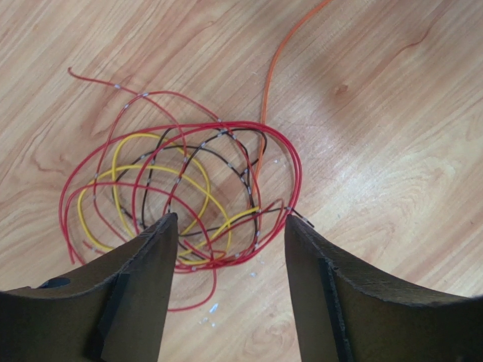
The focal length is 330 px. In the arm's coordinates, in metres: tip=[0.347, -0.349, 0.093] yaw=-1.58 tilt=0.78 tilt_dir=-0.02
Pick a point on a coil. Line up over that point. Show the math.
Coil: at (230, 222)
Going straight down, the gripper lands at: (231, 201)
Error right in the picture: about -0.001 m
Error up in the picture: about -0.015 m
Picture right, in the arm's axes = (cos(yaw), sin(yaw)) = (cos(-1.58), sin(-1.58)) = (-0.009, -1.000)
Picture up, in the arm's axes = (-sin(yaw), cos(yaw)) = (1.000, -0.009)
Move = error right * picture right + error up * picture up = -0.001 * (-0.009, -1.000) + (-0.015) * (1.000, -0.009) = (-0.015, 0.001) m
Goal = tip + move = (0.347, -0.349) + (-0.015, 0.001) = (0.332, -0.348) m
Distance to move = sqrt((-0.015)^2 + 0.001^2) = 0.015 m
Lined up before the move (within 0.02 m)? 0.015 < 0.02, so yes
